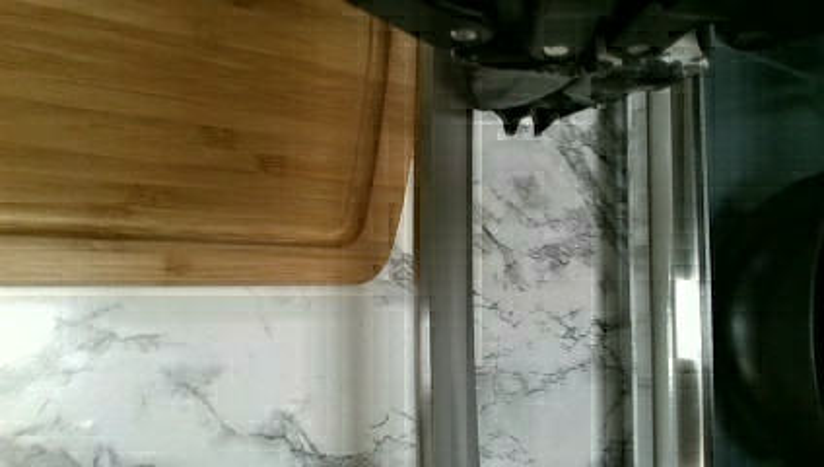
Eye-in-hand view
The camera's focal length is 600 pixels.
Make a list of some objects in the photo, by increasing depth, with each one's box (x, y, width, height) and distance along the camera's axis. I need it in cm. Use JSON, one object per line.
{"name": "wooden cutting board", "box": [0, 0, 416, 284], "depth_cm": 19.2}
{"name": "black pan", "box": [713, 173, 111, 292], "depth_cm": 27.2}

